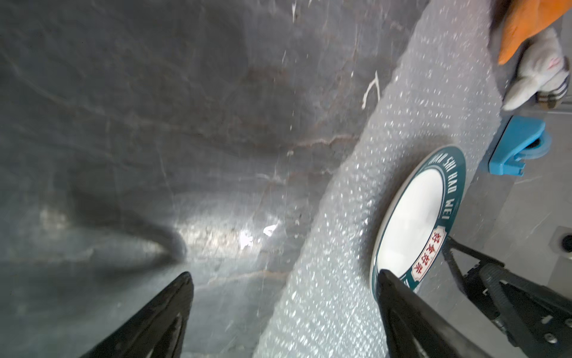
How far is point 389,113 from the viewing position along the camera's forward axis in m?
0.162

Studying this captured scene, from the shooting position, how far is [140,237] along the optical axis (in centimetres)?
9.0

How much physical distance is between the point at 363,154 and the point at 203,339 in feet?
0.525

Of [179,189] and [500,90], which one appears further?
[500,90]

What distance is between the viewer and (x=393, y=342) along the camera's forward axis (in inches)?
3.20

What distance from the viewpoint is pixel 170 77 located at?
0.081 m

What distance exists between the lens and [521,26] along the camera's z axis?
0.204 metres

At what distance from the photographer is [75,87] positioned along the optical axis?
6.7 cm

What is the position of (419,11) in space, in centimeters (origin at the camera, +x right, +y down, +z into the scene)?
(10.1, -11.4, 15.0)

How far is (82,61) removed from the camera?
6.7cm

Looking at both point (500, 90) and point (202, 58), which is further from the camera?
point (500, 90)

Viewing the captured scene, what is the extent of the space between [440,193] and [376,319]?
0.172 meters

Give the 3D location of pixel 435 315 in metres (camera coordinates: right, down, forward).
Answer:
(0.051, 0.045, 0.067)

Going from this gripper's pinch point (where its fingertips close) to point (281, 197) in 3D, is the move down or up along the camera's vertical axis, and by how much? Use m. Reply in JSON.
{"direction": "up", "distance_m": 0.037}

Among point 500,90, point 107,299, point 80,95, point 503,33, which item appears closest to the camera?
point 80,95

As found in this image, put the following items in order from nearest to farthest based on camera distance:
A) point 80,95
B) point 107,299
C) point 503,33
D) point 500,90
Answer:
1. point 80,95
2. point 107,299
3. point 503,33
4. point 500,90

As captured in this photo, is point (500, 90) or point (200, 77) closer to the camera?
point (200, 77)

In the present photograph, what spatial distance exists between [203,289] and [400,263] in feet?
0.750

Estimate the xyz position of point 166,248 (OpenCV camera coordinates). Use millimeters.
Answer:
(-58, 34, 97)

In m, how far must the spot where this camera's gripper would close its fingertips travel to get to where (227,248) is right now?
0.040

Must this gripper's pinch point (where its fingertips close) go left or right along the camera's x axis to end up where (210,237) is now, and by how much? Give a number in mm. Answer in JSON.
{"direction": "left", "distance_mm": 40}

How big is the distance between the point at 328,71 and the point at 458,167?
215 millimetres

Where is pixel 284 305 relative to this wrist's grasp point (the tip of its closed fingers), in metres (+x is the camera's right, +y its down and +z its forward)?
(0.000, 0.045, 0.058)

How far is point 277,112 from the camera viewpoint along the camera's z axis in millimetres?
109

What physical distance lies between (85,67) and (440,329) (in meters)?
0.141

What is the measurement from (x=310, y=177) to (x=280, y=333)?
0.122 meters

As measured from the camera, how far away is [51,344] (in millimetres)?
82
